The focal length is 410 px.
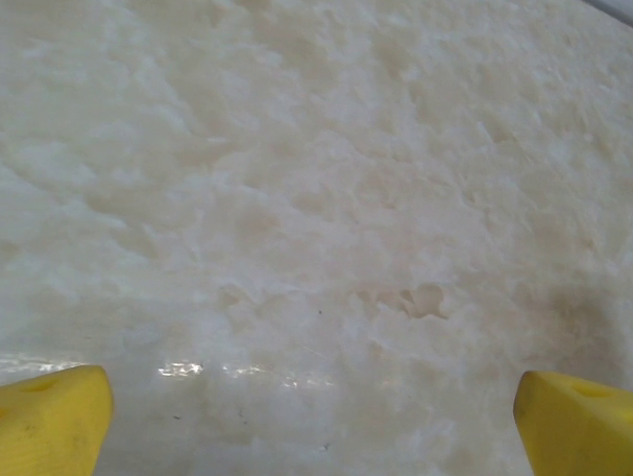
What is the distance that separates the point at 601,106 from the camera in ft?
1.601

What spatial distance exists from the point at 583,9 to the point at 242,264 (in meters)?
0.568

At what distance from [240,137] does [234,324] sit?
0.422ft

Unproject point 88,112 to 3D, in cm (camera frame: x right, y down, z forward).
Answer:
(-14.1, -7.8, 25.0)

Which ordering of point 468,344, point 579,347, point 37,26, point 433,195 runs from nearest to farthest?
1. point 37,26
2. point 468,344
3. point 433,195
4. point 579,347

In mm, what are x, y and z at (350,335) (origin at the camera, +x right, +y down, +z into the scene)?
(24, 67, 281)

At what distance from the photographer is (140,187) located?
0.251 meters

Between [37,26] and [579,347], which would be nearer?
[37,26]

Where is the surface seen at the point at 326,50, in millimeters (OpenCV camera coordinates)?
(9, -155, 339)

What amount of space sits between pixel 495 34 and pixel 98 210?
1.407ft

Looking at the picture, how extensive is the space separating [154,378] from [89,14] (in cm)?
23.7

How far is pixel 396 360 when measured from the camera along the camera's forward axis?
290 mm

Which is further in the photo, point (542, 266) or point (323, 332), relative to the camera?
point (542, 266)

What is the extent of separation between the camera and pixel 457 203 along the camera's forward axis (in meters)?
0.353

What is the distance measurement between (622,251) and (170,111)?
45.8cm

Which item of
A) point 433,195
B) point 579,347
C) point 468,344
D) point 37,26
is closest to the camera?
point 37,26

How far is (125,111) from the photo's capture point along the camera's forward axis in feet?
0.850

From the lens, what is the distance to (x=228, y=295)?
256 mm

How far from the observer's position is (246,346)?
0.252 m

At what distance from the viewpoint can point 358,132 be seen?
13.00 inches

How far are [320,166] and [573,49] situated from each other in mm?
401

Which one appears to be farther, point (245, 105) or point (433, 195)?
point (433, 195)

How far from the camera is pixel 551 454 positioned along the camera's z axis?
8.2 centimetres
